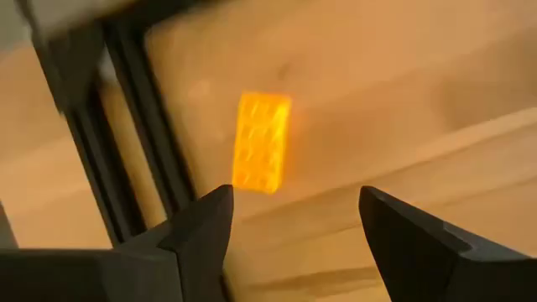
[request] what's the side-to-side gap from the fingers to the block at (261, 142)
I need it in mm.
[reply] Left 17 mm
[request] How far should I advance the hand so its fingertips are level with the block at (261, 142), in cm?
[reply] 8.6 cm
